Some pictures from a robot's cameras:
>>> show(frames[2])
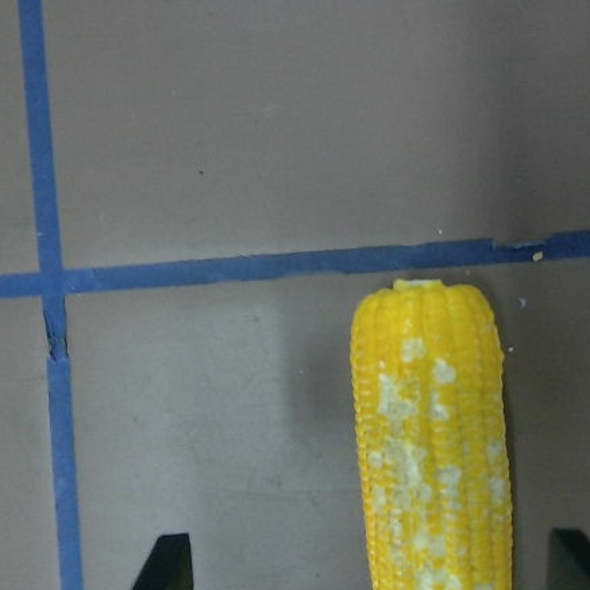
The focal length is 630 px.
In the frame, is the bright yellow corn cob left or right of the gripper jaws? Right
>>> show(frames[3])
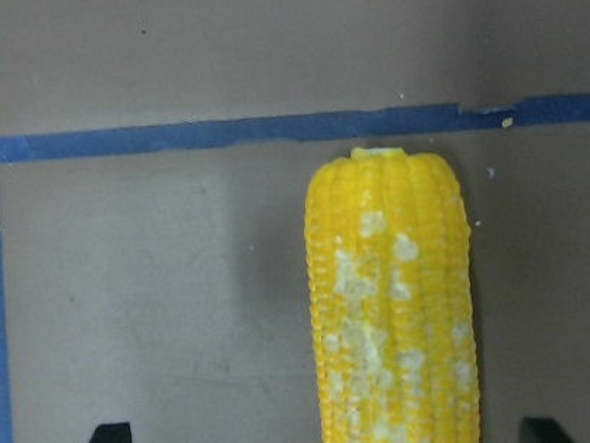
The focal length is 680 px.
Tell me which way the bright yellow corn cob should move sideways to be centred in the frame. Left
